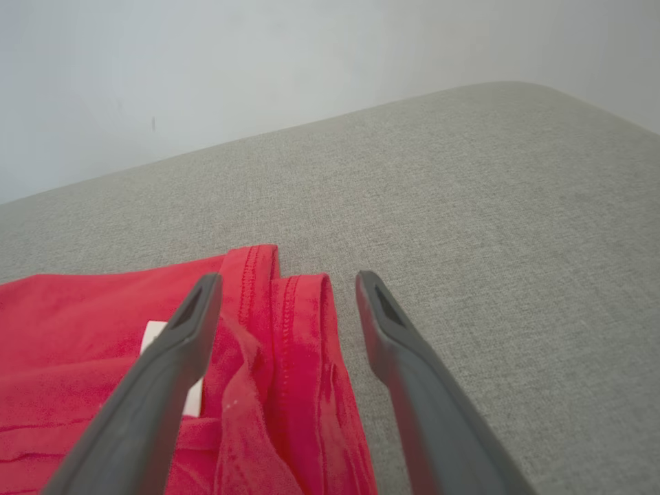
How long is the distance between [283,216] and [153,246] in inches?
3.49

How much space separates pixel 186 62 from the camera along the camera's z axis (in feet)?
1.467

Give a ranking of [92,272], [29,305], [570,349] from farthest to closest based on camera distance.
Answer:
[92,272]
[29,305]
[570,349]

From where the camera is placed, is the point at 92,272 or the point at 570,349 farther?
the point at 92,272

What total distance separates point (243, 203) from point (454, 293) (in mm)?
153

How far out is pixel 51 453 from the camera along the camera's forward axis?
119 mm

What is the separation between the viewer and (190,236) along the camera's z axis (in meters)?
0.217

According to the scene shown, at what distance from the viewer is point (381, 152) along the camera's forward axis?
0.900 ft

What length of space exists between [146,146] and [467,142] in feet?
1.476

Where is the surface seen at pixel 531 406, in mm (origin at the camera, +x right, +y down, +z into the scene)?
(73, 58, 122)

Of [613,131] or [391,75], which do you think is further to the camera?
[391,75]

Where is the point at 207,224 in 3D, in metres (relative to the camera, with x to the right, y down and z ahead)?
(-0.083, -0.016, 0.225)

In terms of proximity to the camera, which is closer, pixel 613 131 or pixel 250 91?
pixel 613 131

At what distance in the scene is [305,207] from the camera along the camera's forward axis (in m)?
0.225

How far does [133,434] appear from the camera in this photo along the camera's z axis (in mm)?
56

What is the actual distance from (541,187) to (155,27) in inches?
18.43

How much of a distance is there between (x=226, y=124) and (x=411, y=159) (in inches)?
13.55

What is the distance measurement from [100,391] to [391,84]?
51.9cm

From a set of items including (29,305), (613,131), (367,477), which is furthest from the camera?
(613,131)

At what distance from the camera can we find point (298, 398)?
0.406 ft

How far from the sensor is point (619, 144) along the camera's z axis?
249 millimetres

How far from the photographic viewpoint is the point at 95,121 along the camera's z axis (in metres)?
0.463

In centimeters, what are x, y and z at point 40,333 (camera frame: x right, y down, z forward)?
(-15.5, 4.5, 16.2)
